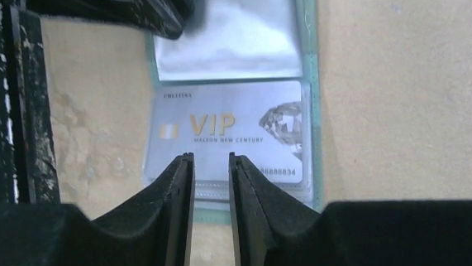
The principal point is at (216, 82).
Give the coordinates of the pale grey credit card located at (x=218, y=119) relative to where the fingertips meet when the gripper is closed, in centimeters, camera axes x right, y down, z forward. (0.4, -1.5, 5.7)
